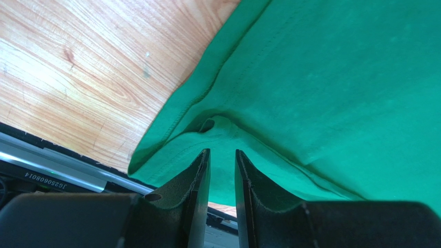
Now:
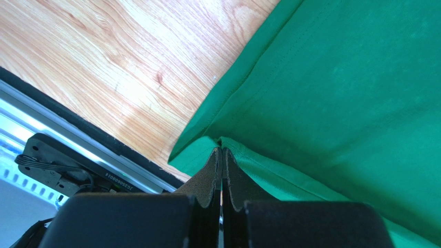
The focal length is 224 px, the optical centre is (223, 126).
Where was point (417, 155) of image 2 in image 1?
[376, 136]
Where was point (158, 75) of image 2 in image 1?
[66, 51]
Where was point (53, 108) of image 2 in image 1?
out of view
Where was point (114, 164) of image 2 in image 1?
[36, 161]
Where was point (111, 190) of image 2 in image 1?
[36, 192]
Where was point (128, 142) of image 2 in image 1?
[46, 136]
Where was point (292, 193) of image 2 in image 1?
hidden
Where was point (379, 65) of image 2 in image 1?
[352, 41]
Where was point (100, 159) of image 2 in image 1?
[13, 158]
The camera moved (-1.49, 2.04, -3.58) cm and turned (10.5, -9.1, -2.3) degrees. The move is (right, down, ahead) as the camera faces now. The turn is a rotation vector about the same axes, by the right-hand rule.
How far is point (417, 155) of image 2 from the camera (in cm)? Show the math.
Same point in image 1: (376, 136)
Lens distortion: small
Without the rotation = (376, 136) rotated by (-10.5, 9.1, 2.3) degrees = (440, 191)
Shift in y = 191 - 155 = 36 px
Pixels from centre = 191 - 126 = 65 px
Depth = (focal length · move down - pixels from centre · move ahead) / shift = (224 · 2.04 - 65 · (-3.58)) / 36 = (456.96 - (-232.7)) / 36 = 689.66 / 36 = 19.2 cm
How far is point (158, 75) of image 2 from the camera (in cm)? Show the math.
Same point in image 1: (66, 51)
Lens distortion: small
Without the rotation = (66, 51) rotated by (-10.5, 9.1, 2.3) degrees = (121, 94)
Shift in x = 121 - 158 = -37 px
Pixels from centre = 121 - 223 = -102 px
Depth = (focal length · move right - pixels from centre · move ahead) / shift = (224 · (-1.49) - (-102) · (-3.58)) / (-37) = (-333.76 - 365.16) / (-37) = -698.92 / (-37) = 18.9 cm
